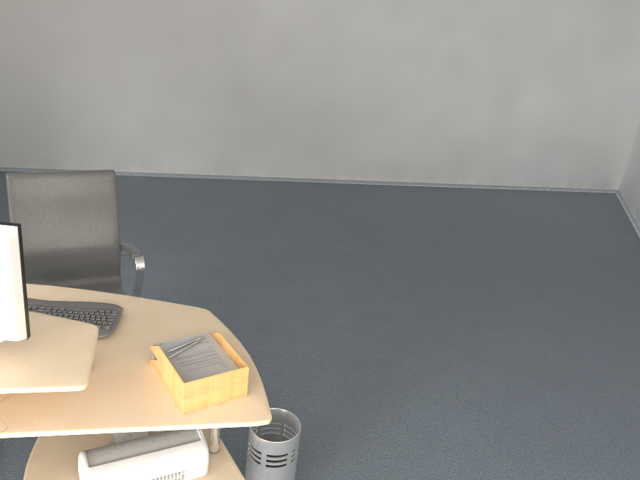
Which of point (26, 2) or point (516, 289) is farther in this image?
point (26, 2)

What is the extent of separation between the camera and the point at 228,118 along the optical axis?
617 centimetres

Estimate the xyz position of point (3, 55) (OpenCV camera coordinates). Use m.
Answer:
(-2.79, -1.62, 5.54)

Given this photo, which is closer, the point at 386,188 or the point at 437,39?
the point at 437,39

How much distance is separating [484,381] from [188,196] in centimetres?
330

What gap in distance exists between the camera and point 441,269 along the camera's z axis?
4.95 m

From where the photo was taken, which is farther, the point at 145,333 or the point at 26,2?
the point at 26,2

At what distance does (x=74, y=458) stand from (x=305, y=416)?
1170 millimetres

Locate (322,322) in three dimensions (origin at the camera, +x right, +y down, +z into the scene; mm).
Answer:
(16, 524, 4021)

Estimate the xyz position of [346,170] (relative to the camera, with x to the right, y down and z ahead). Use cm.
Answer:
(27, -72, 665)

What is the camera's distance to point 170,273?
14.5 ft

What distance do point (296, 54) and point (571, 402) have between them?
13.2 ft

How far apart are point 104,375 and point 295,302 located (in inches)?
85.5

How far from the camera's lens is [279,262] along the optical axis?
4.75 metres

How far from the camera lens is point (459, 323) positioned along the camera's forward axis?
4.20m

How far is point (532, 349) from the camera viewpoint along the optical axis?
4007 mm

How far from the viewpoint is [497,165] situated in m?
6.99

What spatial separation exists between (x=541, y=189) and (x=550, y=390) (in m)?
4.03

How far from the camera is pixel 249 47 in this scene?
594 centimetres

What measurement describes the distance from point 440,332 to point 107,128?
3746 millimetres

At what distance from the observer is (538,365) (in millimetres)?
3841

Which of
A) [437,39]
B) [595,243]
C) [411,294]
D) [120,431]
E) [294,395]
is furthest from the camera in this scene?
[437,39]

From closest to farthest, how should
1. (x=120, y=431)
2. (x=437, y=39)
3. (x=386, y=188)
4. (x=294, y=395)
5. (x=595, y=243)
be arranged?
(x=120, y=431), (x=294, y=395), (x=595, y=243), (x=437, y=39), (x=386, y=188)
